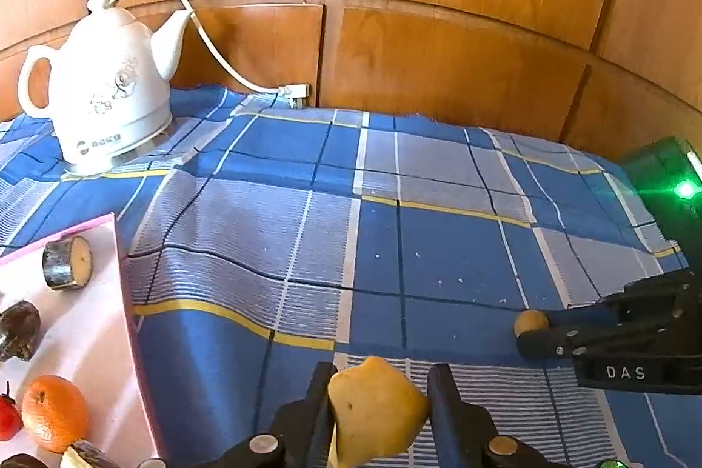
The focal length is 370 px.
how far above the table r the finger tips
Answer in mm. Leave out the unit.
67

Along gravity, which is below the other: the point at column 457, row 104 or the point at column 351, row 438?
point at column 457, row 104

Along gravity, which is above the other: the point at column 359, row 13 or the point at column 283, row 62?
point at column 359, row 13

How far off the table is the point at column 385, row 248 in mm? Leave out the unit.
0

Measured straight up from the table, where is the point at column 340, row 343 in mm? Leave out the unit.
0

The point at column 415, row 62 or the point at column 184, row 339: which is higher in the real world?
point at column 415, row 62

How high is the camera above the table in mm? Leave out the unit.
184

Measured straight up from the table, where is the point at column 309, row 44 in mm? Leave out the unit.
81

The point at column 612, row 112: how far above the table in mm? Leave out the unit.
85

